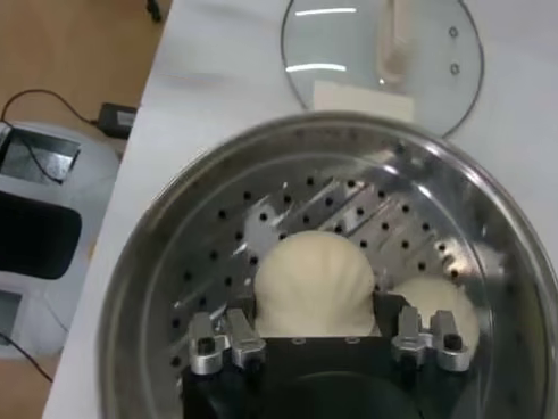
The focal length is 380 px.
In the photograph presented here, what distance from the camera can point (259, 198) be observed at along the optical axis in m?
0.309

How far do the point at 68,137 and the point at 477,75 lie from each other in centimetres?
93.5

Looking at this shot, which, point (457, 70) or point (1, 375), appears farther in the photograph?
point (1, 375)

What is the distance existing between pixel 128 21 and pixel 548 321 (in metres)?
1.477

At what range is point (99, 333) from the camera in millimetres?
217

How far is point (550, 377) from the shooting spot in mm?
228

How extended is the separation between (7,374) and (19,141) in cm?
63.0

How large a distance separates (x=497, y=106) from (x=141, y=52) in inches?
46.36

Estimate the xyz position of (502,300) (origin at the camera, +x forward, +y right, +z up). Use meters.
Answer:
(0.269, 0.168, -0.068)

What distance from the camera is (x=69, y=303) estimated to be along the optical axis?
881mm

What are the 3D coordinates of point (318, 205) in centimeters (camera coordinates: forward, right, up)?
(31.1, 3.3, 0.3)

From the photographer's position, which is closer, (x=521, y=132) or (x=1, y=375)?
(x=521, y=132)

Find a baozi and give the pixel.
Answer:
[316,285]

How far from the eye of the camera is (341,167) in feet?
1.028

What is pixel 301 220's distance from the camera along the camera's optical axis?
0.307 metres

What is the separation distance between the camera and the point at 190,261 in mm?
295

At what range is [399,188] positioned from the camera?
313 millimetres
